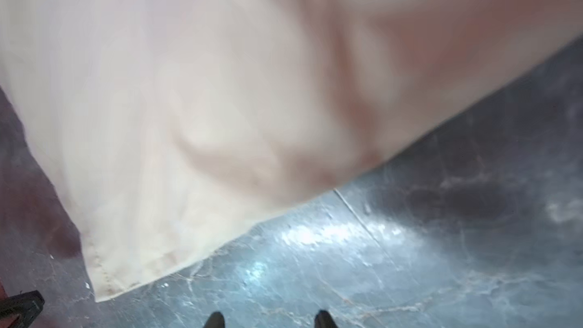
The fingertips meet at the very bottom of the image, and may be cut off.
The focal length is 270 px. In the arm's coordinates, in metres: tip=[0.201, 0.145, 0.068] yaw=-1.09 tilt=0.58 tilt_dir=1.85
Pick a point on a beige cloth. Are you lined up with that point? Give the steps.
Beige cloth: at (215, 71)
Spot straight below the gripper: (325, 238)
Gap right in the picture ≈ -0.061 m
Gap up in the picture ≈ 0.075 m
Picture right, in the arm's axes = (cos(yaw), sin(yaw)) = (cos(-1.09), sin(-1.09)) = (0.462, -0.887)
Picture up, in the arm's axes = (-sin(yaw), cos(yaw)) = (0.887, 0.462)
Move = gap right · picture right + gap up · picture up = -0.061 · (0.462, -0.887) + 0.075 · (0.887, 0.462) = (0.038, 0.089) m
Goal = tip + move = (0.201, 0.145) + (0.038, 0.089) = (0.239, 0.234) m
Distance to move = √(0.038² + 0.089²) = 0.097 m
Lined up (within 0.02 m)? 0.097 ≥ 0.02, so no
